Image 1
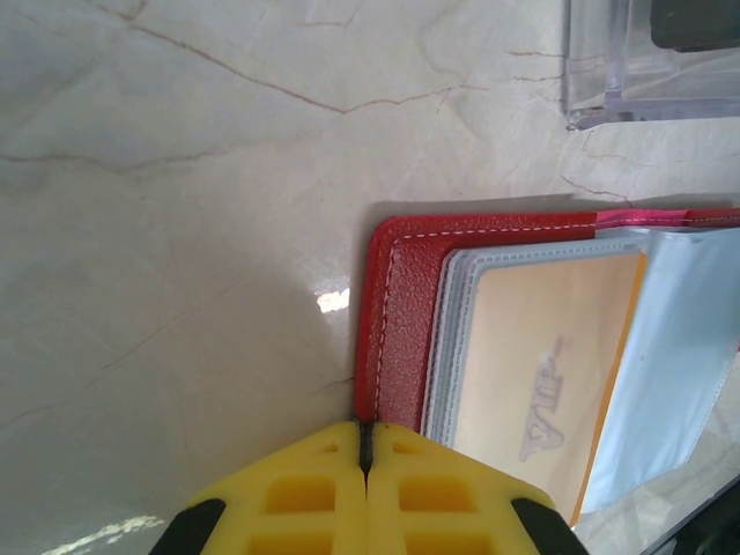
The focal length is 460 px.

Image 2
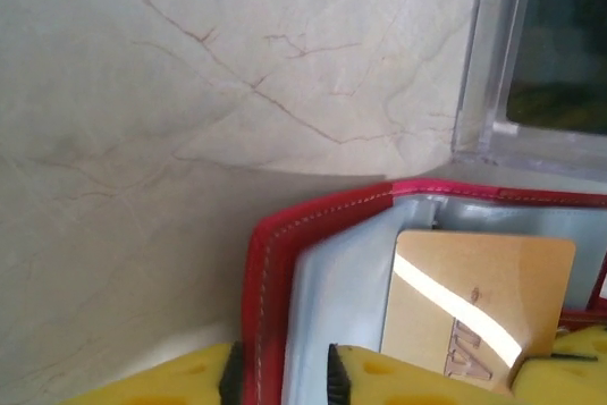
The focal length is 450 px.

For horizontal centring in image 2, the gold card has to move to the left.
